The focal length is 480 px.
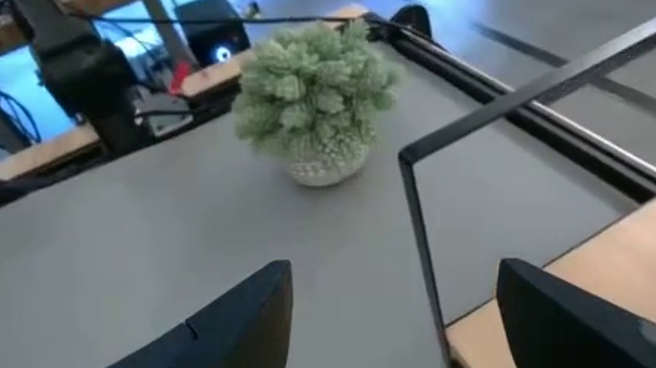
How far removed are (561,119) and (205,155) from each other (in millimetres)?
389

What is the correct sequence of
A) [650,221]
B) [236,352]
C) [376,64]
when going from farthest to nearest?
[376,64] → [650,221] → [236,352]

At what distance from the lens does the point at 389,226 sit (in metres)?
0.417

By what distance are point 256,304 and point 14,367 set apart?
1.447 feet

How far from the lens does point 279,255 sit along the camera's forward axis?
428 mm

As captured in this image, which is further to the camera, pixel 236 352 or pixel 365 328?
pixel 365 328

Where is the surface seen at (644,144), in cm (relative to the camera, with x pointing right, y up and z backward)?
(103.8, 13.0, -152.3)

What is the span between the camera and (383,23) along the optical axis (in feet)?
2.125

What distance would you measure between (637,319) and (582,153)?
0.375 meters

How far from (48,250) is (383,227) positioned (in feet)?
1.196

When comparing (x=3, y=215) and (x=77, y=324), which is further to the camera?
(x=3, y=215)

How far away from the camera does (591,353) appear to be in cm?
6.8

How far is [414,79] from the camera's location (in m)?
0.576

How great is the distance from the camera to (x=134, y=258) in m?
0.481

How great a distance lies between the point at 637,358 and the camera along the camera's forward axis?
6.0 centimetres

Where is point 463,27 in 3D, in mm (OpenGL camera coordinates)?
(674, 774, -2389)

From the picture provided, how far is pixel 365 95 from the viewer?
41.2 cm

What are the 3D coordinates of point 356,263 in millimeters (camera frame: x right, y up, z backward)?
(24, -65, -397)

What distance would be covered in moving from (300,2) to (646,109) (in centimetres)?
212.8

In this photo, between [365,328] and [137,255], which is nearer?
[365,328]

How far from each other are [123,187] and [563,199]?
47.2 cm

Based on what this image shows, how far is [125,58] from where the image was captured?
1.846ft

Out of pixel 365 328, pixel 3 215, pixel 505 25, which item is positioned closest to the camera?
pixel 365 328
